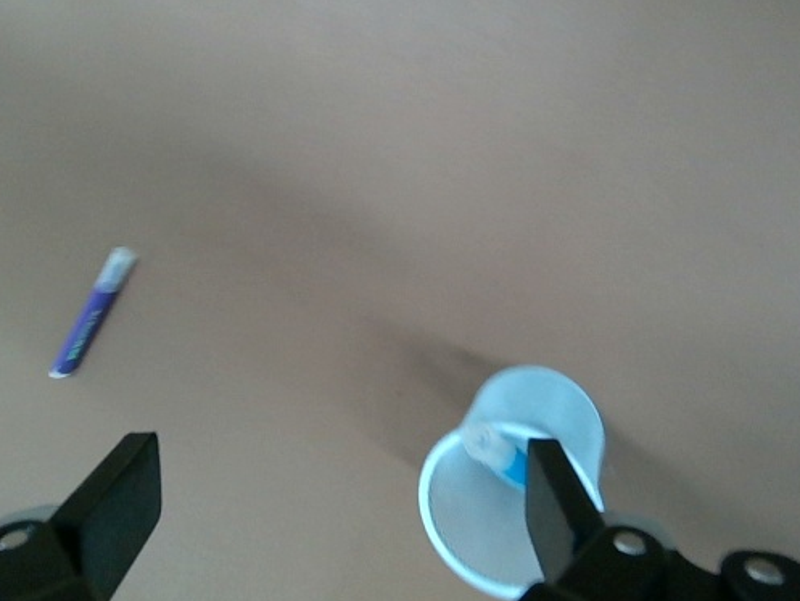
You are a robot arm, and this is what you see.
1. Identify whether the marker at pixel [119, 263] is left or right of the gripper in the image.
left
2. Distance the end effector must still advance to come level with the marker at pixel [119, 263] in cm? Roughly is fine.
32 cm
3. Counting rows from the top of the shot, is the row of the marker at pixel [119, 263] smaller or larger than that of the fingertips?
smaller
